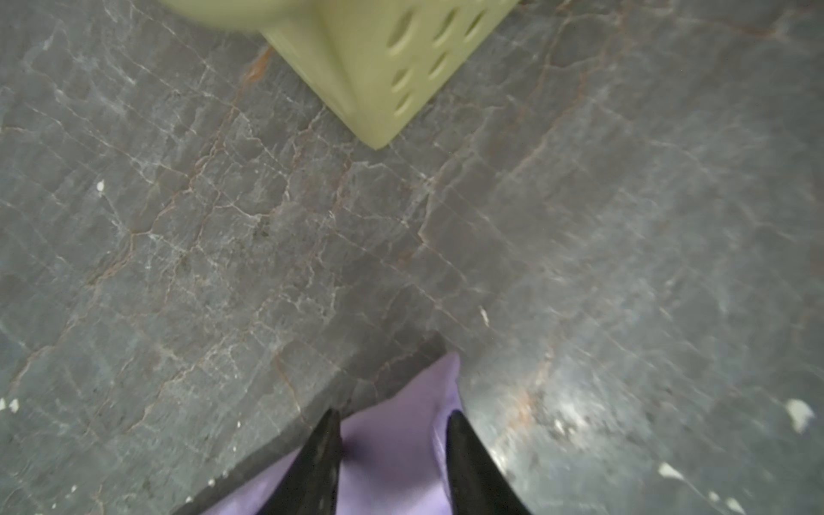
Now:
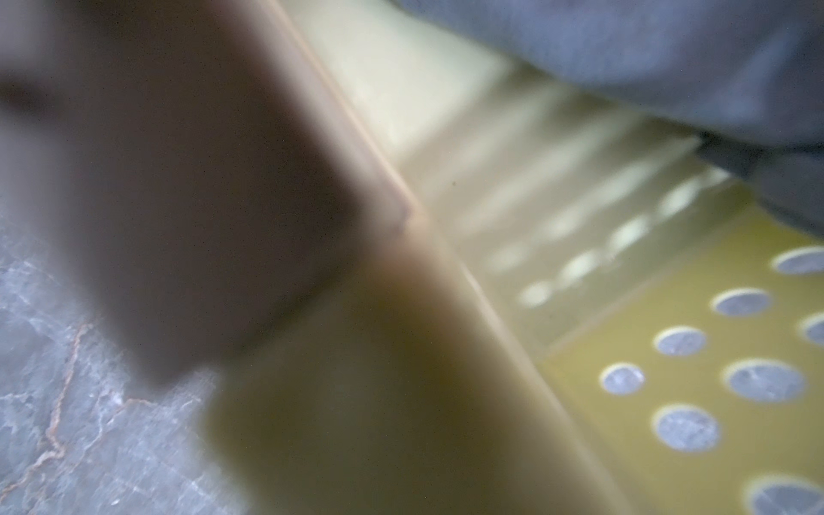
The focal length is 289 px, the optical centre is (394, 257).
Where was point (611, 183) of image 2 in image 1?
out of view
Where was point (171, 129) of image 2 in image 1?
out of view
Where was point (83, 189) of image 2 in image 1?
out of view
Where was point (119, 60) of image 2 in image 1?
out of view
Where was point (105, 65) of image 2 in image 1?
out of view
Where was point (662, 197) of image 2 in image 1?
out of view
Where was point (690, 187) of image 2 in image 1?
out of view
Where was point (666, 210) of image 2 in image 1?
out of view
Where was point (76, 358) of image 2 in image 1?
out of view
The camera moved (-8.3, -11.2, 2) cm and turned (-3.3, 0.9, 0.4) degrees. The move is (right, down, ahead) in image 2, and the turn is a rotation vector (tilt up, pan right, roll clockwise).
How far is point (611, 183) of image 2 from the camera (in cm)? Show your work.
Same point in image 1: out of view, so can't triangulate
Estimated depth ≈ 8.4 cm
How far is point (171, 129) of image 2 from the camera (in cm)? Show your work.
Same point in image 1: out of view, so can't triangulate
Estimated depth ≈ 9.7 cm
